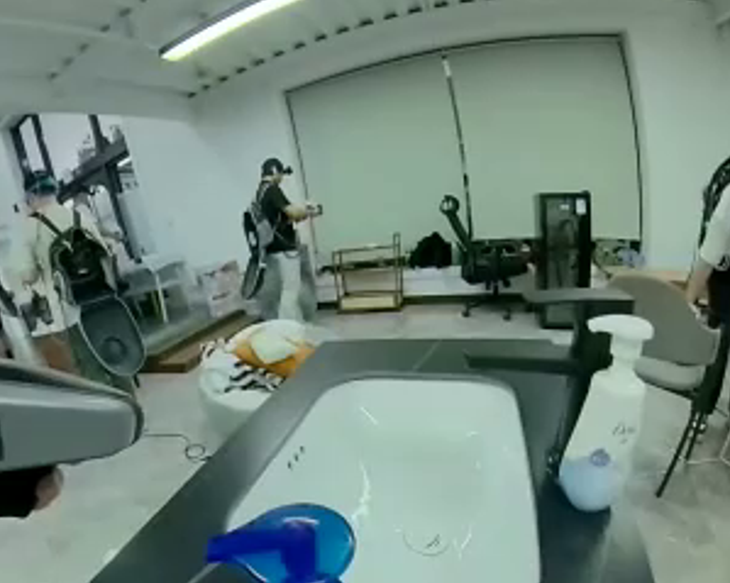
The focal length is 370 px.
By my estimate, the surface at (174,215) is 489 cm from the camera.
The camera is separated from the surface at (260,450) by 45 cm.
The 3D distance between the surface at (494,189) and the surface at (128,174) comes to 480 cm.
From the lens, the surface at (128,174) is about 488 cm away.
From the viewpoint of this photo, the surface at (408,225) is 458 cm away.
From the lens, the surface at (93,179) is about 483 cm away.
